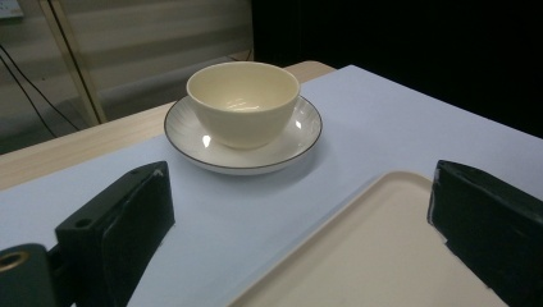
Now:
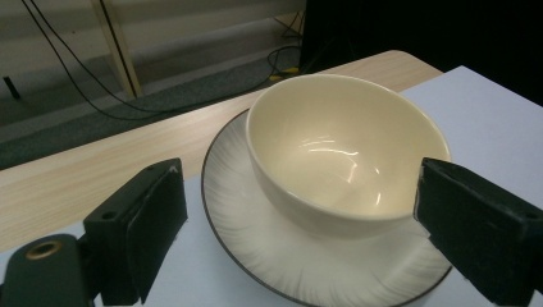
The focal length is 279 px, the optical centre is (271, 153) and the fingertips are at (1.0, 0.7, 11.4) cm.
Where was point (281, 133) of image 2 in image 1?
[212, 99]
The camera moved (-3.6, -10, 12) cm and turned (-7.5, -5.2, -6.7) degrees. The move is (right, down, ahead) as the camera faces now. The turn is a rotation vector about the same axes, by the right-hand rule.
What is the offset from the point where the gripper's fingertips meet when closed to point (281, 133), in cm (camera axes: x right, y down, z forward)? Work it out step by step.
Match in image 1: (212, 99)
Lens distortion: small
Corrected for the turn = (212, 99) rotated by (7.5, 5.2, 6.7) degrees = (245, 56)
Shift in y = 56 - 133 = -77 px
Pixels from centre = 56 - 153 = -97 px
Depth = (focal length * move down - pixels from centre * move ahead) / shift = (279 * (-10) - (-97) * 12) / (-77) = (-2790 - (-1164)) / (-77) = -1626 / (-77) = 21.1 cm
Right of the camera = (x - centre x) * depth / focal length = (281 - 271) * 21.1 / 279 = 0.8 cm
Down from the camera = (y - centre y) * depth / focal length = (133 - 153) * 21.1 / 279 = -1.5 cm
From the fingertips = (right, down, depth) - fingertips = (0.8, -1.5, 21.1) - (1.0, 0.7, 11.4) = (-0.2, -2.2, 9.7) cm
If I closed now, would that point be between the fingertips? no
